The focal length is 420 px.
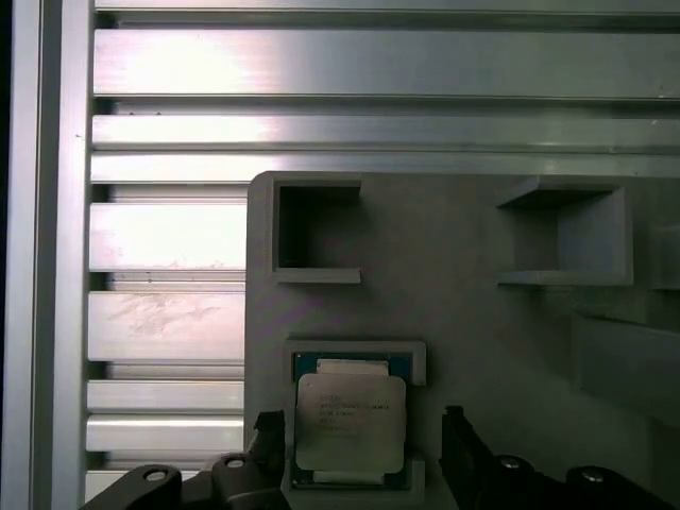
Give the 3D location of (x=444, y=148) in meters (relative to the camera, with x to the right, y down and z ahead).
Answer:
(0.049, -0.051, 0.191)

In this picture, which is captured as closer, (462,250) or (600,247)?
(600,247)

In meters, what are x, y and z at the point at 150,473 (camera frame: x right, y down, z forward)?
(-0.048, 0.055, 0.108)

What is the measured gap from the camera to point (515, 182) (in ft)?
0.604

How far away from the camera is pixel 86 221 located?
7.48 inches

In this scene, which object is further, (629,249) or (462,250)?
(462,250)

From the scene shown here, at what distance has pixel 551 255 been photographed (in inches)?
7.17

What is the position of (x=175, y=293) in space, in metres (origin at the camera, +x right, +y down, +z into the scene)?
(-0.073, 0.015, 0.189)

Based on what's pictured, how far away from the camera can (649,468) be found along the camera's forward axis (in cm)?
18.1

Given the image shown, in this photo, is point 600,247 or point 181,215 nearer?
point 600,247

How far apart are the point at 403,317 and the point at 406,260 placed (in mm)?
24

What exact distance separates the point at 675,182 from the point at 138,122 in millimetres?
242

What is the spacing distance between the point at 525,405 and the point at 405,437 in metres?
0.057

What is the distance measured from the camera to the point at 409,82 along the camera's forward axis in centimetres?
19.1

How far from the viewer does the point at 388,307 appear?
18.1cm

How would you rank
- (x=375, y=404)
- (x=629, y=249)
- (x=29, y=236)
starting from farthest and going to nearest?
(x=29, y=236) → (x=375, y=404) → (x=629, y=249)

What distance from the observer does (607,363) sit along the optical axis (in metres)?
0.161

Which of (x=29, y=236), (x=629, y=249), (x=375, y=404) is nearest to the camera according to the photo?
(x=629, y=249)

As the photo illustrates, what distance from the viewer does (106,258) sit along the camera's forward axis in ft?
0.620

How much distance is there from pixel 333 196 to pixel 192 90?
0.088m

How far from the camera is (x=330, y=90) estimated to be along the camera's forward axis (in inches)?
7.53

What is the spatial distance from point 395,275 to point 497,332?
5.0cm

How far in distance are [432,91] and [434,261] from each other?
0.256 feet
